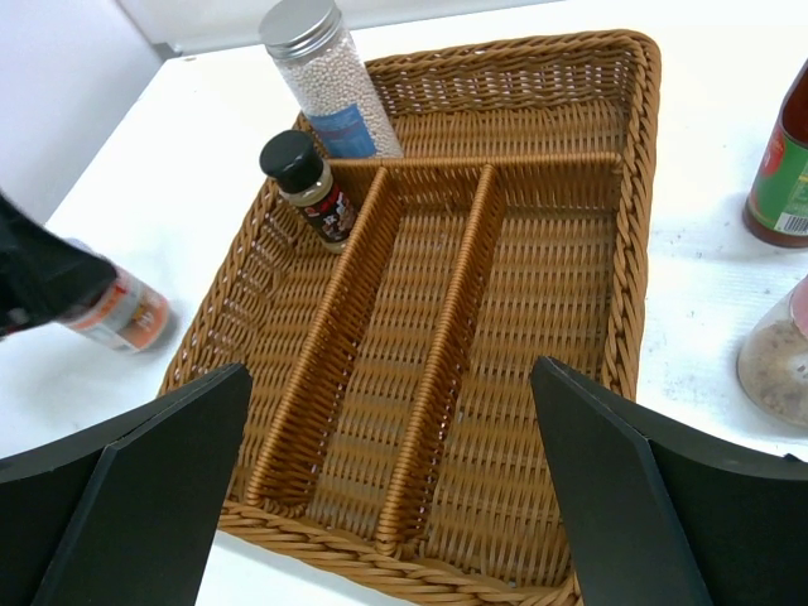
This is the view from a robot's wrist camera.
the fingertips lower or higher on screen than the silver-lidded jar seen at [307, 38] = Lower
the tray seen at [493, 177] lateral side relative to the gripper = Right
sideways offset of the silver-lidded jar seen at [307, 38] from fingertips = Left by 5.8 centimetres
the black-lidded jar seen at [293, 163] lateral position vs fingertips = Left by 6.9 centimetres
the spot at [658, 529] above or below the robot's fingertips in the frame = Below
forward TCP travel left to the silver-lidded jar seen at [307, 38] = 26.2 centimetres
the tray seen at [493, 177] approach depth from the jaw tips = 21.0 centimetres
